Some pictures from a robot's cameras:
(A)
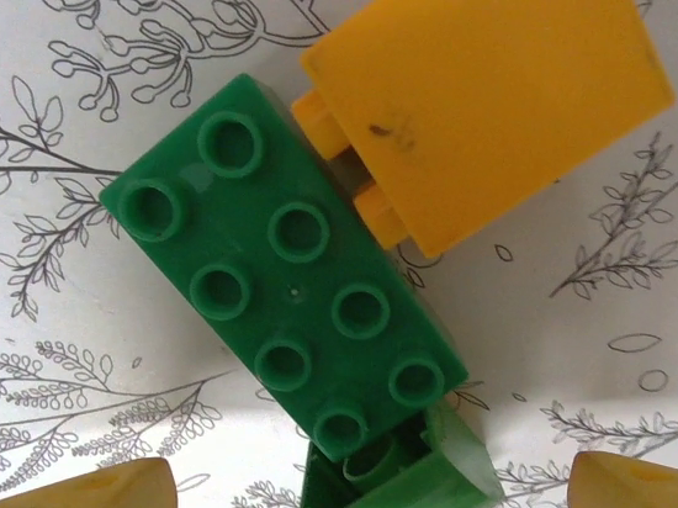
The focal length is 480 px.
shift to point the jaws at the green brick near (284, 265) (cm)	left by 1, up by 4
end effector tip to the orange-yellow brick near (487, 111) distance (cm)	7
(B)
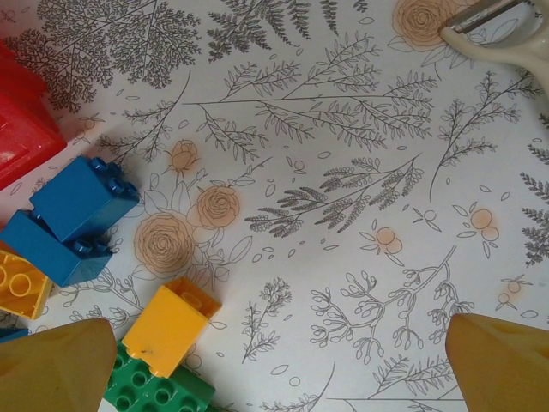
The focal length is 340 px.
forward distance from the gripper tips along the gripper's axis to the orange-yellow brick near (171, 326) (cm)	6
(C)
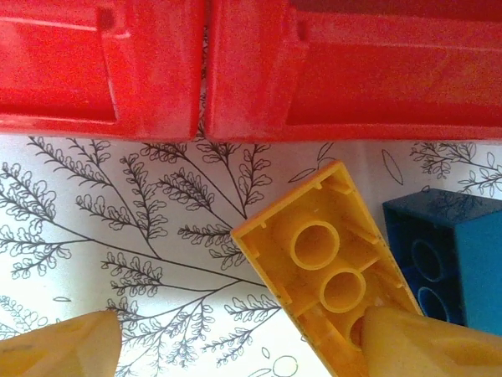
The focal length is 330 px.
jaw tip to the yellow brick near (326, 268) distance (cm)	3
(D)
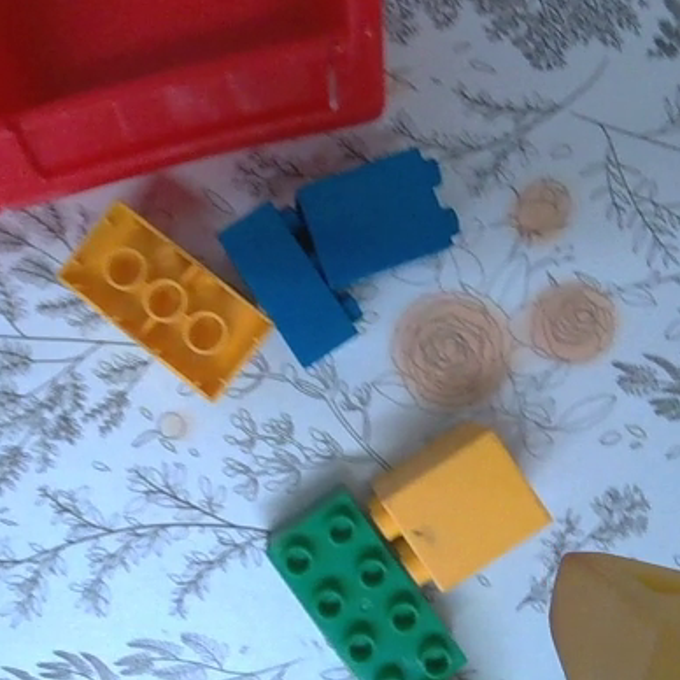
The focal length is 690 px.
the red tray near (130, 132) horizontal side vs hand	left
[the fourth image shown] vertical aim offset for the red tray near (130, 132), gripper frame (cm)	up by 4
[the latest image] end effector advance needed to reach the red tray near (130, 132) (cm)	13
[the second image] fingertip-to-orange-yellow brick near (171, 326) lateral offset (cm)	left by 6
